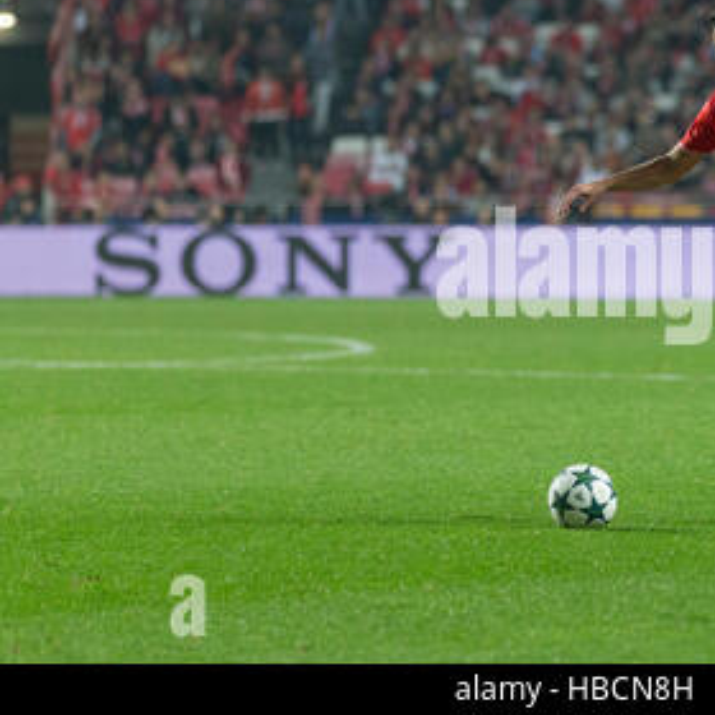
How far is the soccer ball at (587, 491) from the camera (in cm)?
1696.9
